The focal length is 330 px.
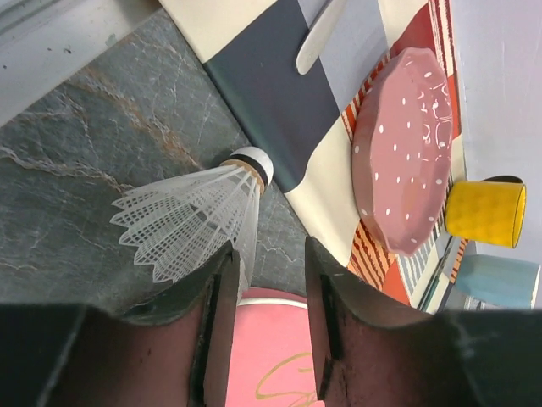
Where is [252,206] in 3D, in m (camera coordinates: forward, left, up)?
(0.173, 0.012, -0.001)

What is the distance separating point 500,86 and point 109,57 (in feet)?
1.647

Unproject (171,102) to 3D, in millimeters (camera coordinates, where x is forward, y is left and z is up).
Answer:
(156, 49, 48)

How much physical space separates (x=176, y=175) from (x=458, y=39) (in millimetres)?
444

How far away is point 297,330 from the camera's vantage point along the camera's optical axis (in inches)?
8.52

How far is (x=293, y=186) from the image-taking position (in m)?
0.220

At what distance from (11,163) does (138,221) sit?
0.169 feet

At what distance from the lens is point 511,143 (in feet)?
1.662

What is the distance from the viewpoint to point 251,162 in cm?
17.0

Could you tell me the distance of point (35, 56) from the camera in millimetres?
120

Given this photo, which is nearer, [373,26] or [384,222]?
[373,26]

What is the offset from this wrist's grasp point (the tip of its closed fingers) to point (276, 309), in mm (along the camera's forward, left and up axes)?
(48, -2, -44)

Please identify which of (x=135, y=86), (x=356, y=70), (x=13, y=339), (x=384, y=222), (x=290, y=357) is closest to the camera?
(x=13, y=339)

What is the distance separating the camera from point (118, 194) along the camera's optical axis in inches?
5.64

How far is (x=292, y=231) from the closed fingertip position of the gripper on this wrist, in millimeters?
84

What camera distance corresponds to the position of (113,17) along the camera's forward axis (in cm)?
13.8

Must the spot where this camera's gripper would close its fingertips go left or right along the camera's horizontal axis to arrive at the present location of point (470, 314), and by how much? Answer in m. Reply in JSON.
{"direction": "right", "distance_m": 0.022}

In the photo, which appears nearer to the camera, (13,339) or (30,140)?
(13,339)

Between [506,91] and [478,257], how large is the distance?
26.9 centimetres

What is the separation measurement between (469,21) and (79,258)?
1.623ft

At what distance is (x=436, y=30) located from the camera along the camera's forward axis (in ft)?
1.188

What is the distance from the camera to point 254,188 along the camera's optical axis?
0.170 metres

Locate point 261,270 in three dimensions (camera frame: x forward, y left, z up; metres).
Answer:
(0.215, 0.010, -0.043)

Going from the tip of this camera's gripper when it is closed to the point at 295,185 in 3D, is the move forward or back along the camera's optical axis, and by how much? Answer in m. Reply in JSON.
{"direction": "forward", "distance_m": 0.071}

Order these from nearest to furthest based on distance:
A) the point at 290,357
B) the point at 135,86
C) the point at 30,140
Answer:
the point at 30,140 < the point at 135,86 < the point at 290,357

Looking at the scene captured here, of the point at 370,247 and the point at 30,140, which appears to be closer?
the point at 30,140

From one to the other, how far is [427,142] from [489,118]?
0.206m
